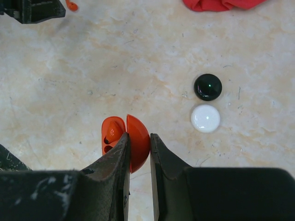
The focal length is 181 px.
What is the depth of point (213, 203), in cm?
3.1
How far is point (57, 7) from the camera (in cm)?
27.2
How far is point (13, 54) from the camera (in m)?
0.332
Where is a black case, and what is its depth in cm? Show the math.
Location: (207, 86)
Opposite edges: (193, 87), (221, 87)
Apparent size = 221 - 193 = 28 px
Actual size ~ 4.8 cm
Distance from the camera = focal length * actual size / apparent size = 181 * 4.8 / 28 = 31.0 cm
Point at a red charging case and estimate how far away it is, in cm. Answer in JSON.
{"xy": [137, 129], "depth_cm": 13.8}
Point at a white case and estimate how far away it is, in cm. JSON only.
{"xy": [205, 119], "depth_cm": 30.5}
